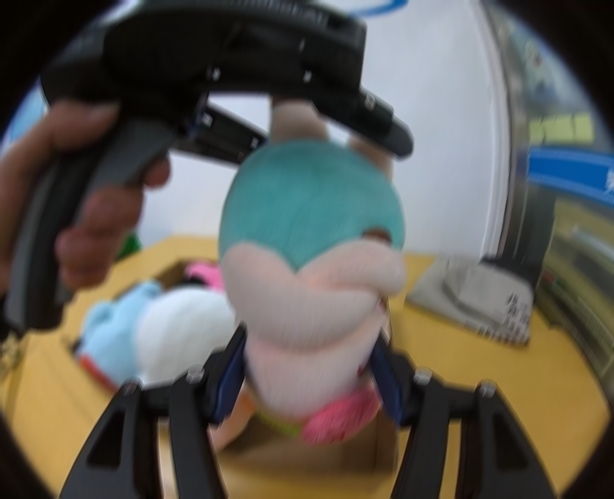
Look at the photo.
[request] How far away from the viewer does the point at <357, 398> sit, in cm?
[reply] 9.8
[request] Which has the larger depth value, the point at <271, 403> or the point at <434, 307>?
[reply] point at <434, 307>
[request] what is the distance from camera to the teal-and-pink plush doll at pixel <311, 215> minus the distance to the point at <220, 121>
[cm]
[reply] -2.3
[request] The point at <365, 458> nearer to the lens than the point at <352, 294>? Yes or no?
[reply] No
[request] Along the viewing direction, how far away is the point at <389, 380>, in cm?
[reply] 7.7
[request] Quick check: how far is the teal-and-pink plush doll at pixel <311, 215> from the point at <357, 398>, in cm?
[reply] 8.6
